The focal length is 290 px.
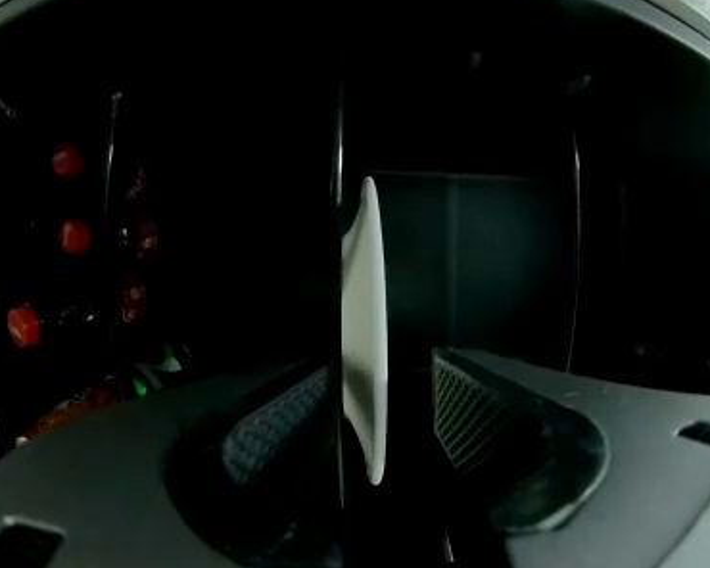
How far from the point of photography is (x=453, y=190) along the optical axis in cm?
35.3

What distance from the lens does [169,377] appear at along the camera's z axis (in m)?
0.297

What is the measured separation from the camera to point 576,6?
0.057 m

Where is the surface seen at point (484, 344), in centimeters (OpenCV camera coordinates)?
(18.1, 9.2, 39.5)

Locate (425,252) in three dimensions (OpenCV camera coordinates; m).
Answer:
(0.091, -0.040, 0.371)

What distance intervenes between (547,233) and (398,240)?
225 mm

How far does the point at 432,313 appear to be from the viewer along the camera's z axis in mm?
388

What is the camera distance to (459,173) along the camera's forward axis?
34.6cm

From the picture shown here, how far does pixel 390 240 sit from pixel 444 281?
0.298 ft

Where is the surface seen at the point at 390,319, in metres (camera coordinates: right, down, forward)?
(0.046, 0.048, 0.390)

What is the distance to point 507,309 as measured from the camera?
38.8 cm

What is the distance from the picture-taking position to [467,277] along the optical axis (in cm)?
37.8

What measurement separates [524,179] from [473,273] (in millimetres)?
156

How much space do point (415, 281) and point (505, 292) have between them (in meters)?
0.134

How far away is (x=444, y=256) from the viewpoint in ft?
1.219

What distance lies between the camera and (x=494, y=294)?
38.3 centimetres

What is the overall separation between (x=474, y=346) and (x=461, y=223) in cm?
17.5
